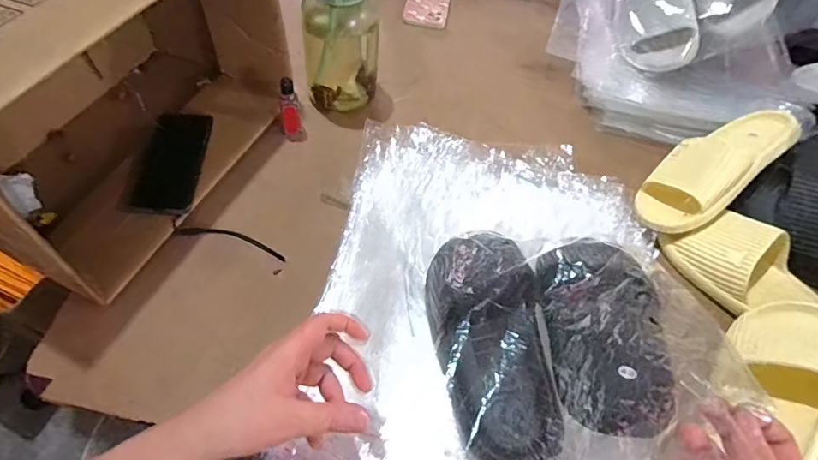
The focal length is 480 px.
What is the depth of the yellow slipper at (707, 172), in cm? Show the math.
Edge pixels: (655, 231), (783, 110)
Actual size across the line of sight: about 23.5 cm
Size in the image = sqrt((783 - 655)^2 + (231 - 110)^2) = 176 px
Depth = focal length * actual size / size in the image = 480 * 23.5 / 176 = 64.1 cm
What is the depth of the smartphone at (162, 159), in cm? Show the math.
Edge pixels: (182, 112), (154, 214)
Actual size across the line of sight: about 13.9 cm
Size in the image = sqrt((182 - 154)^2 + (214 - 112)^2) = 106 px
Depth = focal length * actual size / size in the image = 480 * 13.9 / 106 = 62.9 cm
